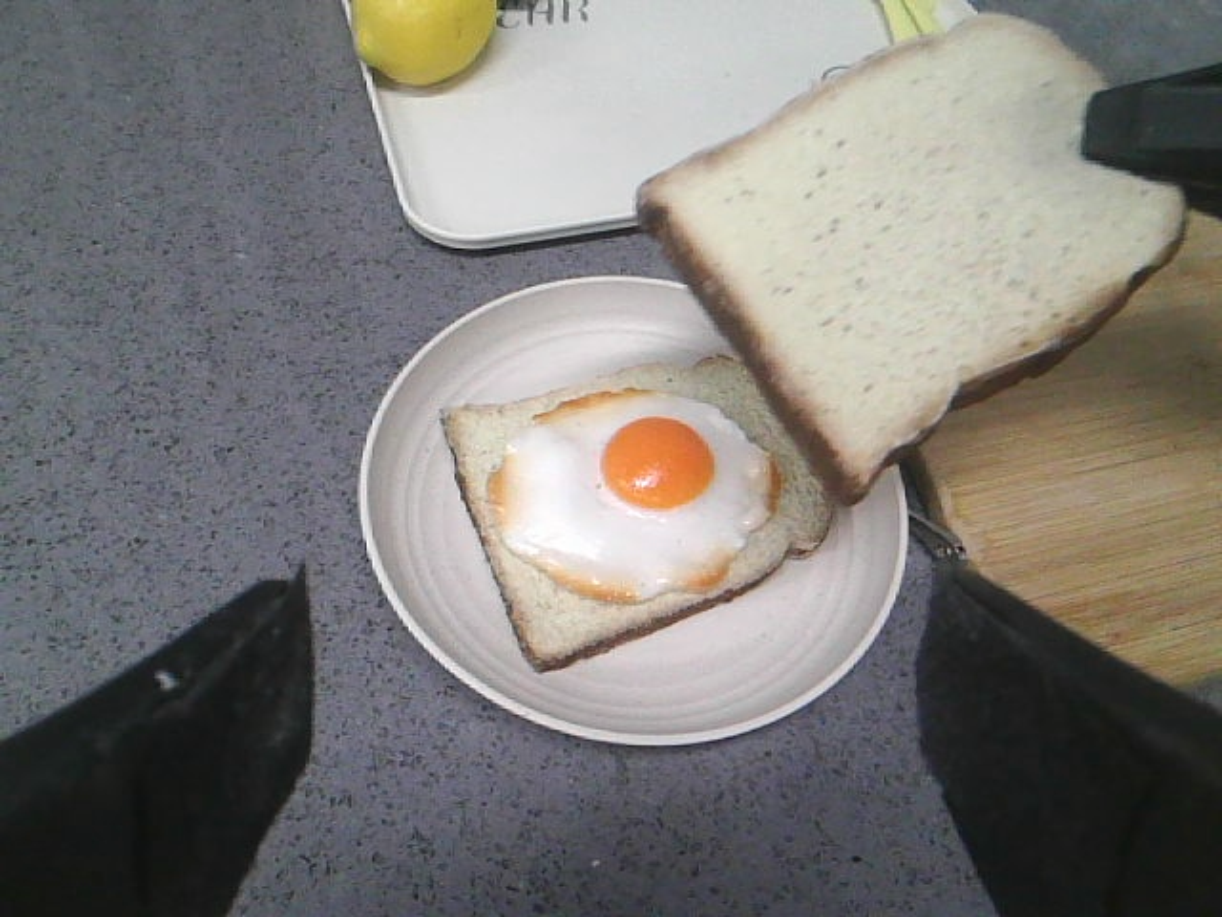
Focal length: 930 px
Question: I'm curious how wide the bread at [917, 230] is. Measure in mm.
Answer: 127 mm

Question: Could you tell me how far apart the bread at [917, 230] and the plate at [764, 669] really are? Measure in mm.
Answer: 153 mm

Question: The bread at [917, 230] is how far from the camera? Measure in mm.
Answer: 266 mm

